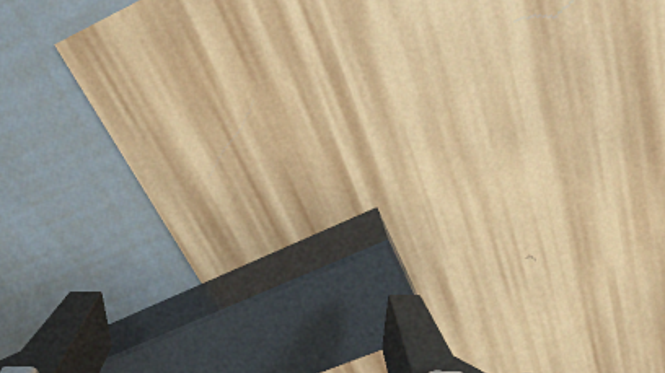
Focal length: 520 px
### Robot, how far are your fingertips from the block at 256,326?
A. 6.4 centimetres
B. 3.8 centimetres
B

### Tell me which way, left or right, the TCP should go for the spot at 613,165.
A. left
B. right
B

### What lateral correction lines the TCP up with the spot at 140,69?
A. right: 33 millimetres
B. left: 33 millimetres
B

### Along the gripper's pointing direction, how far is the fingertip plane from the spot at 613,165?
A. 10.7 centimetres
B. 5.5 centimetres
B

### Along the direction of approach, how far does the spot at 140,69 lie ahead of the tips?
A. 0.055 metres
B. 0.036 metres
A

